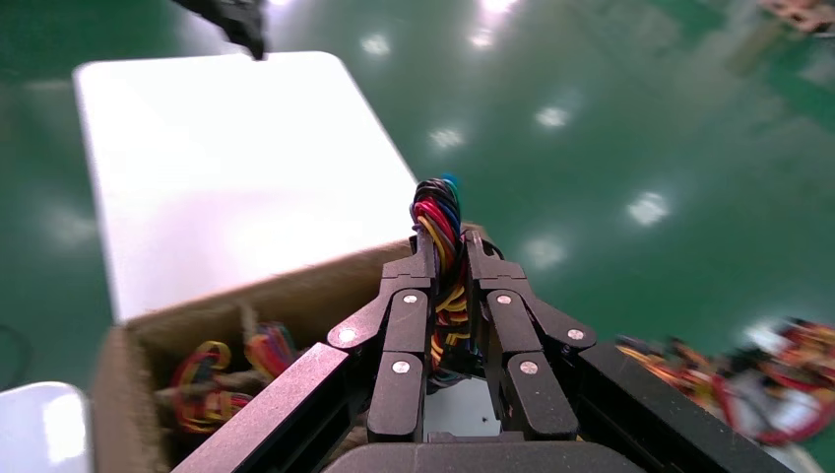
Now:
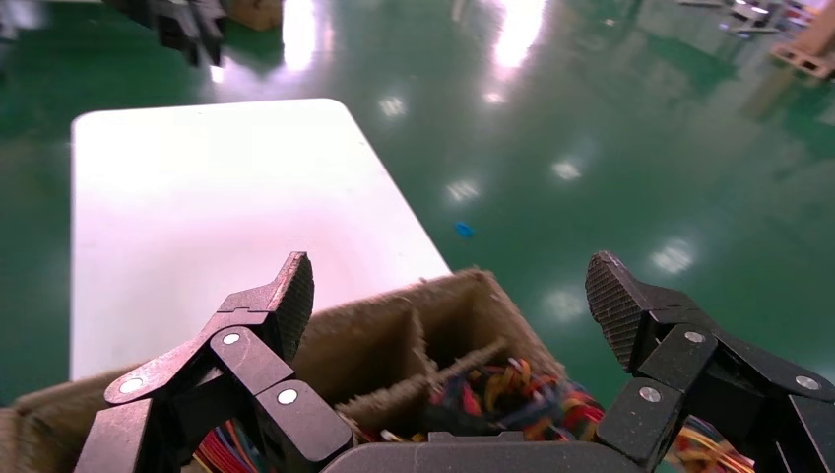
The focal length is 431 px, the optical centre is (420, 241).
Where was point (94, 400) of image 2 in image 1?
[176, 323]
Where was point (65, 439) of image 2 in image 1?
[153, 350]
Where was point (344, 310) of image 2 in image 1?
[363, 257]
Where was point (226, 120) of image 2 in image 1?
[226, 72]
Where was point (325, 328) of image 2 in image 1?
[349, 271]
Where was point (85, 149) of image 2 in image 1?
[95, 103]
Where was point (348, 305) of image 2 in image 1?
[365, 252]
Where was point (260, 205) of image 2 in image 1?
[266, 157]
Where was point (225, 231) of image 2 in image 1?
[236, 181]
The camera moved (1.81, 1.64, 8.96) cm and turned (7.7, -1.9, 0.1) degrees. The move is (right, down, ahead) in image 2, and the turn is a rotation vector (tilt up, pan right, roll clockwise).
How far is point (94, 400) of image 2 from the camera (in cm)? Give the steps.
Match in image 1: (176, 323)
Lens distortion: small
With the camera's turn undone = (176, 323) rotated by (-7.7, 1.9, -0.1) degrees = (187, 383)
Parallax in x = 187 - 94 = 93 px
Pixels from centre = 187 - 420 = -233 px
Depth = (focal length * move right - pixels from centre * move ahead) / parallax = (431 * 1.81 - (-233) * 8.96) / 93 = (780.11 - (-2087.68)) / 93 = 2867.79 / 93 = 30.8 cm
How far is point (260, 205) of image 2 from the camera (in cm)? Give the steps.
Match in image 1: (266, 157)
Lens distortion: small
With the camera's turn undone = (266, 157) rotated by (-7.7, 1.9, -0.1) degrees = (284, 217)
Parallax in x = 284 - 260 = 24 px
Pixels from centre = 284 - 420 = -136 px
Depth = (focal length * move right - pixels from centre * move ahead) / parallax = (431 * 1.81 - (-136) * 8.96) / 24 = (780.11 - (-1218.56)) / 24 = 1998.67 / 24 = 83.3 cm
